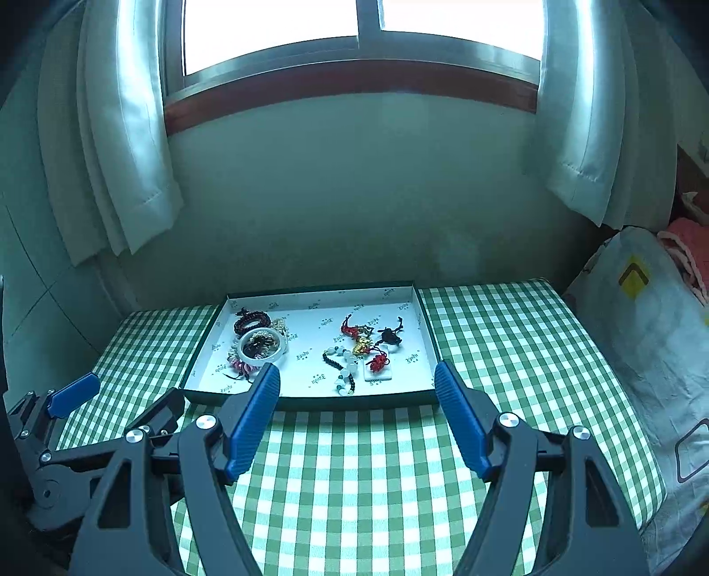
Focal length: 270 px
<question>Compute the depth of pixel (469, 231) in camera coordinates. A rough figure will do.</question>
<answer>23 in, roughly.</answer>
<question>When you look at this picture and think about how far things are from the camera, which would you say is nearer, pixel (509, 132) or pixel (425, 353)?</question>
<answer>Should be pixel (425, 353).</answer>
<question>Q: distance between pixel (253, 133) and pixel (425, 353)? A rough figure will do.</question>
<answer>approx 20 in</answer>
